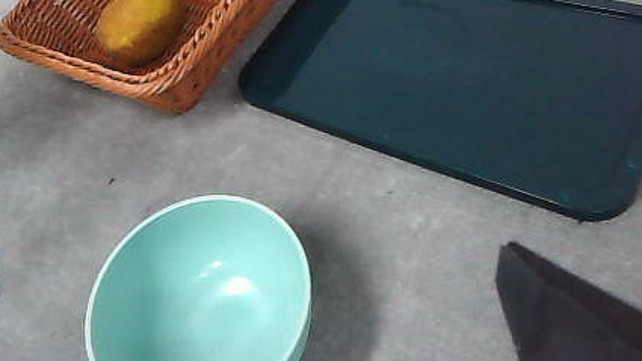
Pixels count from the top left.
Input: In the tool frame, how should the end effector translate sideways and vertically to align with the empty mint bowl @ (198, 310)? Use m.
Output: 0.028 m left, then 0.178 m down
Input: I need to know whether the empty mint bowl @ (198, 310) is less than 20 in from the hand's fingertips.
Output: yes
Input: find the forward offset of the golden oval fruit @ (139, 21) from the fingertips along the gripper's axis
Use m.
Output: 0.392 m
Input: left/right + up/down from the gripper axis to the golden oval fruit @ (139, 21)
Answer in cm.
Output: 8.0 cm left, then 5.6 cm down
